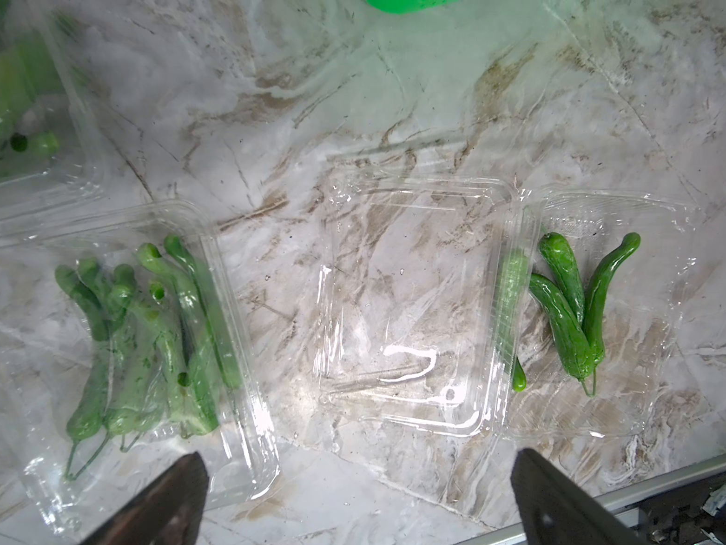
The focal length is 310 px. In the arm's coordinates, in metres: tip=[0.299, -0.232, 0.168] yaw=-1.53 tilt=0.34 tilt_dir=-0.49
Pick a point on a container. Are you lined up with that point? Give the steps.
Container: at (29, 328)
Going straight down, the gripper lands at: (327, 320)
Gap right in the image: about -0.204 m
Gap up in the image: about 0.004 m
Image right, in the arm's axes = (cos(yaw), sin(yaw)) = (cos(-1.53), sin(-1.53)) = (0.041, -0.999)
Image up, in the arm's axes = (-sin(yaw), cos(yaw)) = (0.999, 0.041)
Move = gap right * image right + gap up * image up = -0.204 * (0.041, -0.999) + 0.004 * (0.999, 0.041) = (-0.004, 0.204) m
Target = tip + move = (0.299, -0.232) + (-0.004, 0.204) = (0.295, -0.028) m
Length of the move = sqrt((-0.004)^2 + 0.204^2) = 0.204 m
Lined up (within 0.02 m)? 0.204 >= 0.02, so no
